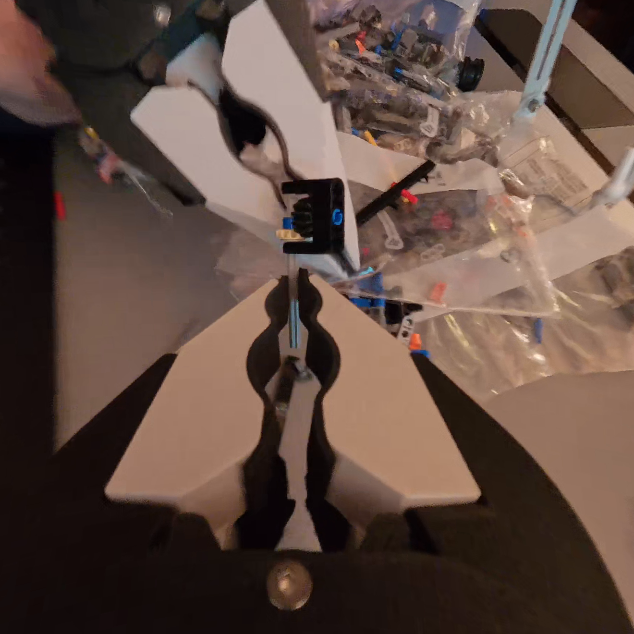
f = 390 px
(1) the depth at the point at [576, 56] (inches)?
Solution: 20.5 inches.
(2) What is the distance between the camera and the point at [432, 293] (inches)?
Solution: 11.3 inches.
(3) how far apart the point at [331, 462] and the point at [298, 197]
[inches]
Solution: 4.0 inches.
